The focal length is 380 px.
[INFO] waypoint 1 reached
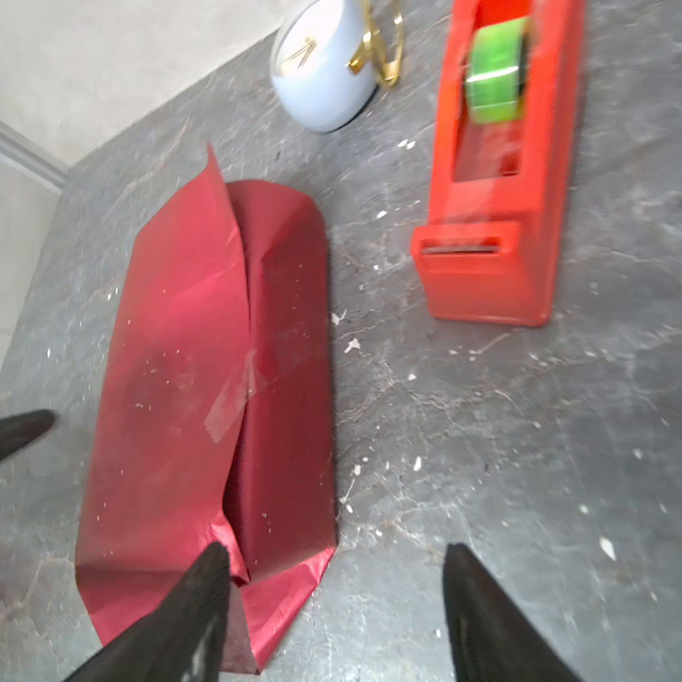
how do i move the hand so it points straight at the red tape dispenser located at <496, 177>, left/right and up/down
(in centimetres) 7.2 centimeters right / 7.3 centimeters up
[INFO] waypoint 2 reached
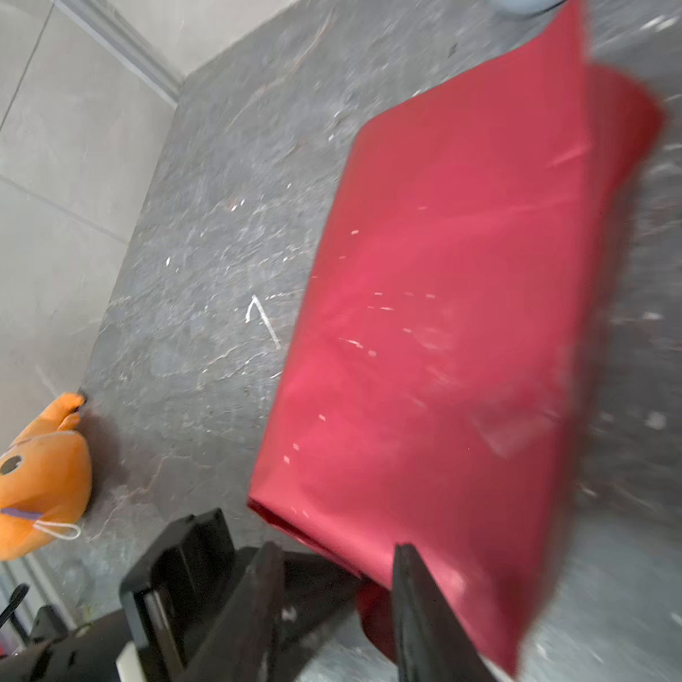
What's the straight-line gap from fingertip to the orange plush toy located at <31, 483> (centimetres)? approx. 43.0 centimeters
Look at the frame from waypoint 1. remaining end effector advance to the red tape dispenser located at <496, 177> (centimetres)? approx. 12.0 centimeters
